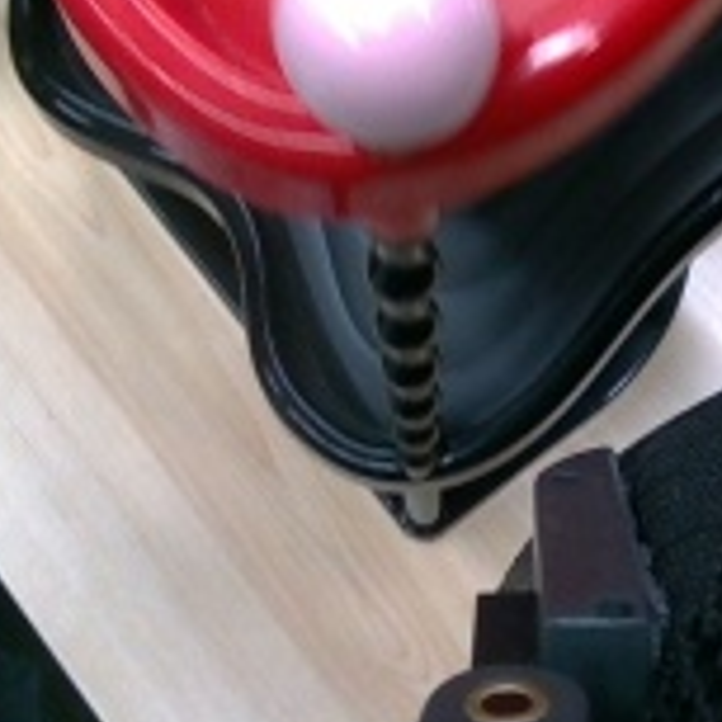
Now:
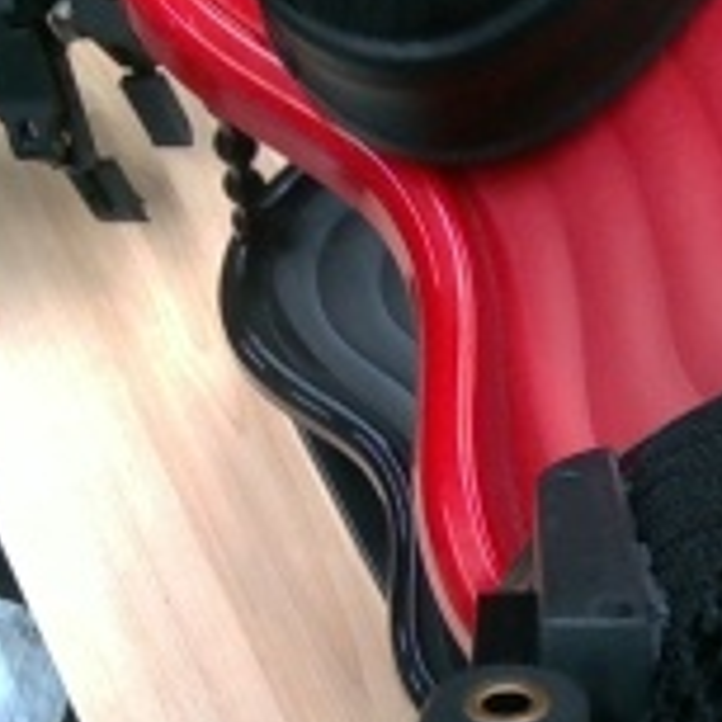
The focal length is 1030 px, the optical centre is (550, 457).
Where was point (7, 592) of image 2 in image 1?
out of view
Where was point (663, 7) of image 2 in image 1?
out of view
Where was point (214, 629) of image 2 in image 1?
[105, 434]
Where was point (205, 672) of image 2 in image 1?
[103, 477]
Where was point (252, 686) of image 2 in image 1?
[155, 483]
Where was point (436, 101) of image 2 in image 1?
out of view
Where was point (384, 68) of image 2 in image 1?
out of view
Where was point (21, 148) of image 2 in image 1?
out of view
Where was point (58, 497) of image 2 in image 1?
out of view
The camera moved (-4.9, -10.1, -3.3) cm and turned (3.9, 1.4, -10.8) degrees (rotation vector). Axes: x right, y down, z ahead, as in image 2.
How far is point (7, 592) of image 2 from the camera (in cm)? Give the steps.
In image 1: out of view, so can't triangulate
Depth ≈ 55.4 cm
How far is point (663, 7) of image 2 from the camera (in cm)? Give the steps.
In image 1: out of view, so can't triangulate
Depth ≈ 20.0 cm
